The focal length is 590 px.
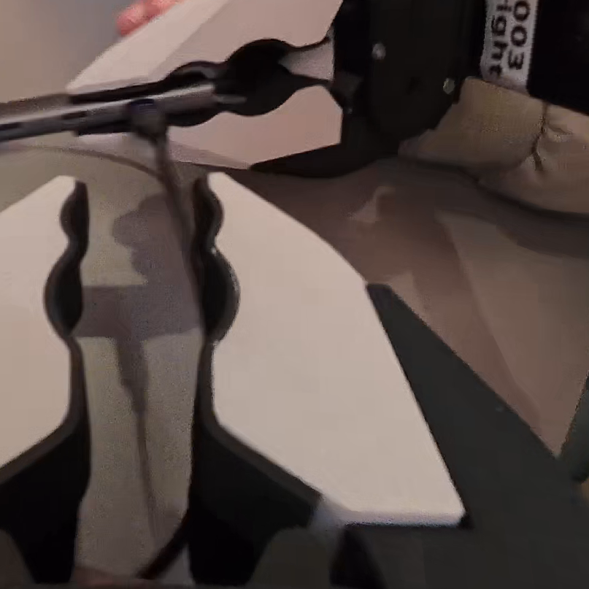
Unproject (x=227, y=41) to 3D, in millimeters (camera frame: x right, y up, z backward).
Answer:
(-23, 84, -185)

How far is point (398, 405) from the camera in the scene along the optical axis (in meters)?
0.081

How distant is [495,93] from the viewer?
30.6 cm

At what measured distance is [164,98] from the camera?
0.180 m

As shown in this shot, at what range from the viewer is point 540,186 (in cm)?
33.8

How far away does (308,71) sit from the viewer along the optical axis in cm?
23.4

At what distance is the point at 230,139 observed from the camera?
7.97 inches

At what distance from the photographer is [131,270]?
0.799ft

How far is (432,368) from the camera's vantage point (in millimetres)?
88

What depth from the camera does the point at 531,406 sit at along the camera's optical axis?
11.31 inches
